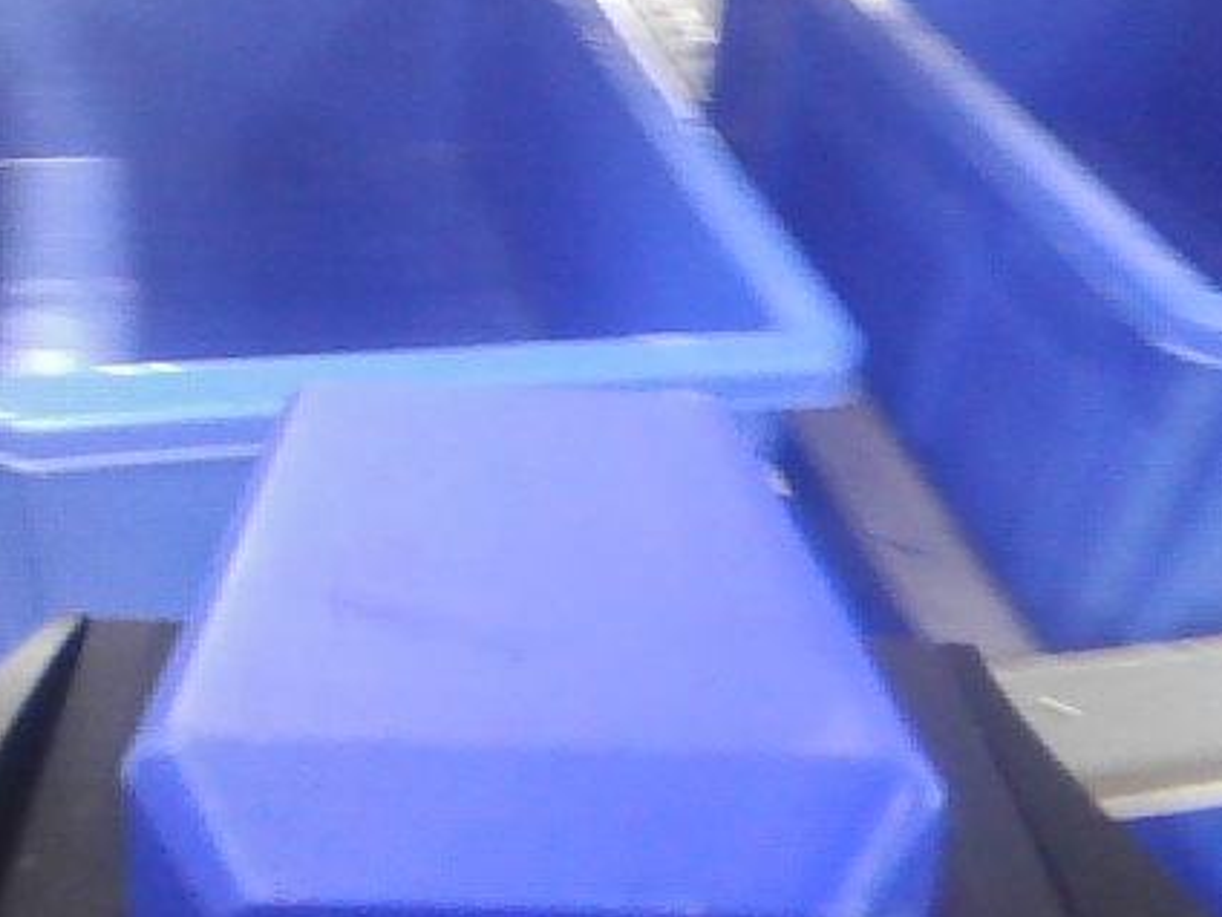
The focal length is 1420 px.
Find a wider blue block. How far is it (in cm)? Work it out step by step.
Location: (534, 788)
Edge pixels: (128, 781), (932, 781)
Size in the image = 932 − 128 = 804 px
Physical size ≈ 4.2 cm
Depth = focal length × physical size / size in the image = 1420 × 4.2 / 804 = 7.4 cm
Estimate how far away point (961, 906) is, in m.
0.083
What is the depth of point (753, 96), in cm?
75.3
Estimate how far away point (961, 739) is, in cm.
10.0
